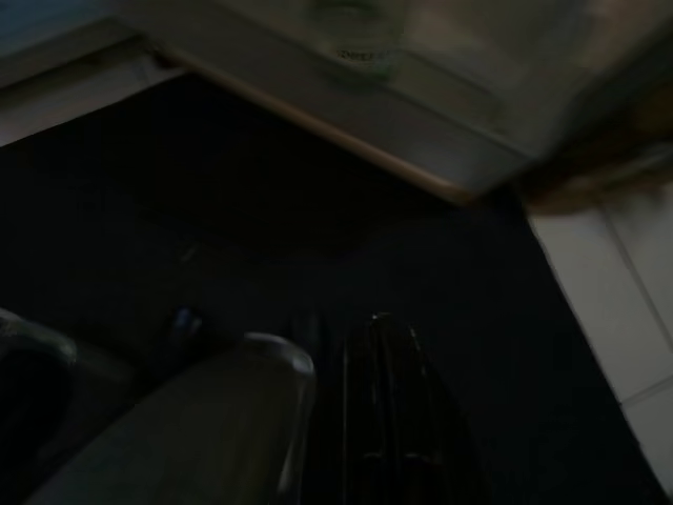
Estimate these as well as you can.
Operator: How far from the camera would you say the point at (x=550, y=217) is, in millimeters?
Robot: Estimated at 660 mm.
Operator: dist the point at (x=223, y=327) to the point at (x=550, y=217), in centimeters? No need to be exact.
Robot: The distance is about 52 cm.
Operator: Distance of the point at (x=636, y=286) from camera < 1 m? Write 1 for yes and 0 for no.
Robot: 1
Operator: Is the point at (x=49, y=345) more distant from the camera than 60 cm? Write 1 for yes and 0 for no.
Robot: 0
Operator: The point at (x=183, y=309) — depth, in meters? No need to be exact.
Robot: About 0.60 m from the camera.
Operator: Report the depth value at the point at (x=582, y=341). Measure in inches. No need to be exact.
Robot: It's roughly 25 in from the lens.
